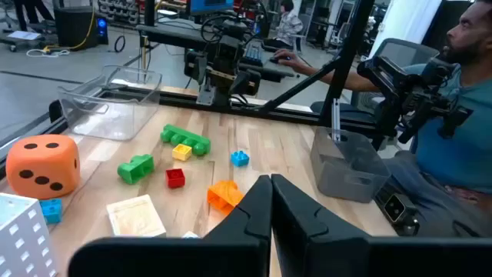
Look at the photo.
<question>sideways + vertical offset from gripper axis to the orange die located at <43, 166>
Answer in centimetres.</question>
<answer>left: 32.4, down: 11.0</answer>
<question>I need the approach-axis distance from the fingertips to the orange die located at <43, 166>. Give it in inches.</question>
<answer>9.6</answer>
